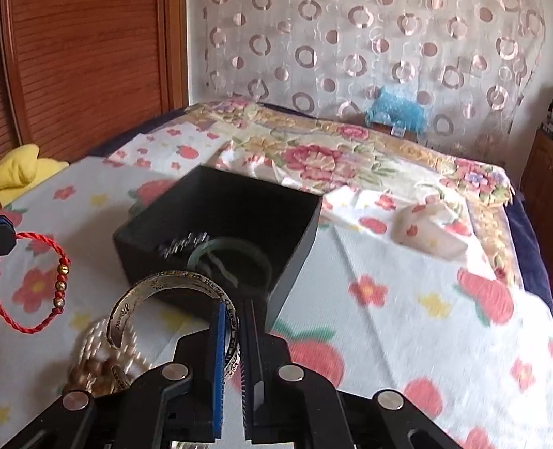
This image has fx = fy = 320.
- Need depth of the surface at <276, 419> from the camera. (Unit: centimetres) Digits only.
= 6.9
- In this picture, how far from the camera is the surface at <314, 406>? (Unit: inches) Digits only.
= 2.6
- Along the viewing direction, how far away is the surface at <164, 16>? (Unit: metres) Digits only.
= 1.061
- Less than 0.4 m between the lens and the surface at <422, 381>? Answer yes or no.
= Yes
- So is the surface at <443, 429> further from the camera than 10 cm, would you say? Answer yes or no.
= Yes
